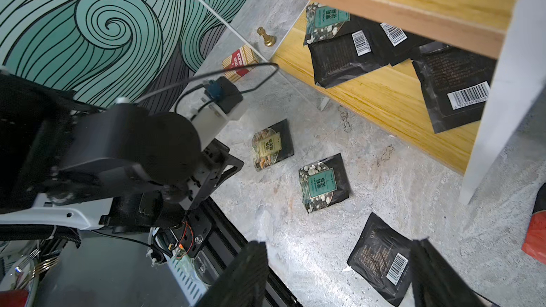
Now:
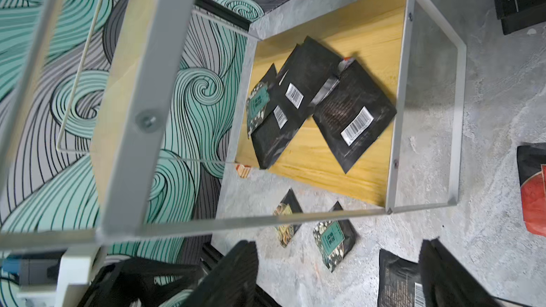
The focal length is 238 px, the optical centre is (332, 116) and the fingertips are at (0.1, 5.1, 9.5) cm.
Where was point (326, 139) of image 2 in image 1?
[424, 92]
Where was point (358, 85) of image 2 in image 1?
[486, 59]
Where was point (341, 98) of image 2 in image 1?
[460, 62]
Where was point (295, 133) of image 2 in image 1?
[376, 69]
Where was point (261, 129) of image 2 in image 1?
[328, 44]
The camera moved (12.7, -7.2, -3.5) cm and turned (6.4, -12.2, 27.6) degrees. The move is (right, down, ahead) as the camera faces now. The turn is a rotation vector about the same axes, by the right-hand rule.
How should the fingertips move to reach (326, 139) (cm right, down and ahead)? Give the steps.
In image 1: (424, 92)
Lens distortion: small
With the camera's turn undone = (424, 92) rotated by (-6.4, 12.2, -27.6) degrees = (466, 61)
Shift in x = 466 - 326 = 140 px
Pixels from centre = 466 - 332 = 134 px
Depth = (focal length × move right - pixels from centre × move ahead) / shift = (238 × 12.7 - 134 × (-3.5)) / 140 = (3022.6 - (-469)) / 140 = 3491.6 / 140 = 24.9 cm
Right of the camera ≈ -0.6 cm
Down from the camera ≈ 2.2 cm
Offset = (right, down, depth) - fingertips = (-0.6, 2.2, 24.9) - (0.1, 5.1, 9.5) = (-0.7, -2.9, 15.4) cm
If I closed now, would that point be between the fingertips? no
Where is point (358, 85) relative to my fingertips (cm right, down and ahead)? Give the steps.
In image 1: (486, 59)
Lens distortion: small
With the camera's turn undone = (486, 59) rotated by (-6.4, 12.2, -27.6) degrees = (513, -6)
Shift in x = 513 - 358 = 155 px
Pixels from centre = 513 - 332 = 181 px
Depth = (focal length × move right - pixels from centre × move ahead) / shift = (238 × 12.7 - 181 × (-3.5)) / 155 = (3022.6 - (-633.5)) / 155 = 3656.1 / 155 = 23.6 cm
Right of the camera ≈ 2.6 cm
Down from the camera ≈ -2.9 cm
Offset = (right, down, depth) - fingertips = (2.6, -2.9, 23.6) - (0.1, 5.1, 9.5) = (2.5, -8.0, 14.1) cm
If I closed now, would that point be between the fingertips? no
